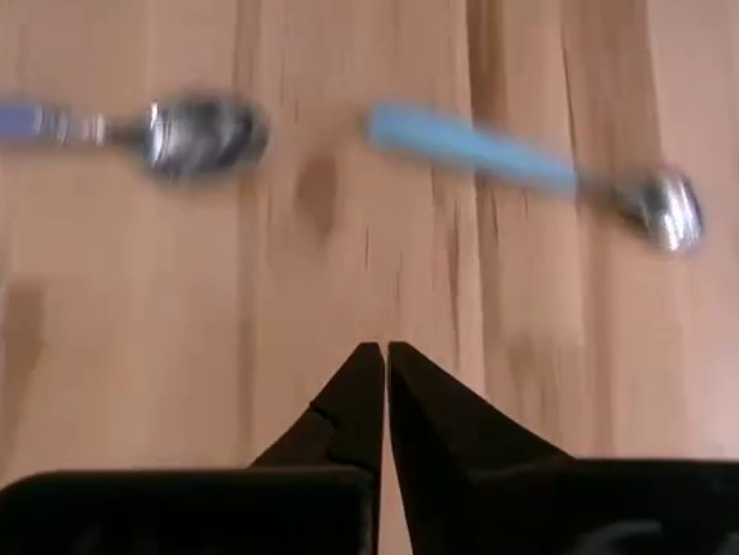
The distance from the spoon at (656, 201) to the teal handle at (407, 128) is 4.4 in.
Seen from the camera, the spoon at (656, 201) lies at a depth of 8.2 in.
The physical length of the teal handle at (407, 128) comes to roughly 3.5 in.
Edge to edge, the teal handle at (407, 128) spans 0.6 in.
